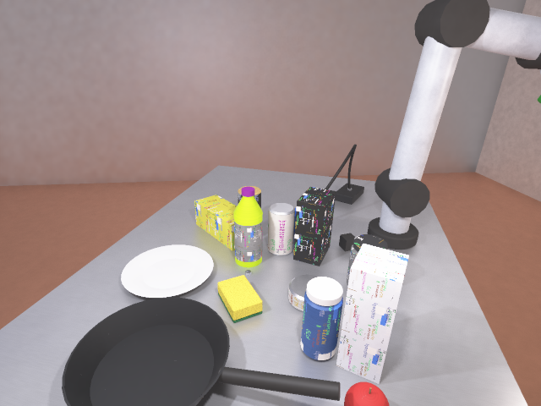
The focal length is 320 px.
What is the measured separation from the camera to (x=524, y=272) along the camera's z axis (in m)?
2.03

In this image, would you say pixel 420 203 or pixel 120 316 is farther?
pixel 420 203

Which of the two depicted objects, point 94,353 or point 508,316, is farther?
point 508,316

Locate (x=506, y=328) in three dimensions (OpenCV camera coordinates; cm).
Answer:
(117.3, 62.3, 160.2)

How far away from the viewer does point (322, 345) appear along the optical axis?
521mm

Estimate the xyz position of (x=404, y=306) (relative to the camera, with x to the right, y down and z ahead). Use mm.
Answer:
(276, 213, 664)

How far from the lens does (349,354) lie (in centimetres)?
51.0

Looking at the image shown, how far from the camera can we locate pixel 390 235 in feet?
2.83

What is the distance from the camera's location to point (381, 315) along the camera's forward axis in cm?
45.6

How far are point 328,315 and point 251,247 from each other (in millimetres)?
299

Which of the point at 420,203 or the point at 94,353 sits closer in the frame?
the point at 94,353

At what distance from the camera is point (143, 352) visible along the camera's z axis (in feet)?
1.79

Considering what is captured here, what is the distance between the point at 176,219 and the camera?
3.263 ft

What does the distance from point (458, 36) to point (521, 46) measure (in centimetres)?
13.5

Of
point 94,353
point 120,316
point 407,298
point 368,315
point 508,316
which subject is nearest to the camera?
point 368,315

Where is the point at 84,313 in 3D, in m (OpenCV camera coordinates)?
(-0.363, 0.215, 0.628)

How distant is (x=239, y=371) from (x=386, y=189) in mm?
578

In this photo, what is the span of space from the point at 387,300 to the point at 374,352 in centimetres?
10.0

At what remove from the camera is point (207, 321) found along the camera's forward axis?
580 mm

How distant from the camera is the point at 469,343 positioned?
58.0 centimetres

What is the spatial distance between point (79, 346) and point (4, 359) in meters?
0.14

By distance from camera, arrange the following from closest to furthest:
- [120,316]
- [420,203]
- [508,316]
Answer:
1. [120,316]
2. [420,203]
3. [508,316]

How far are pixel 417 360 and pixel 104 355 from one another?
52.4cm
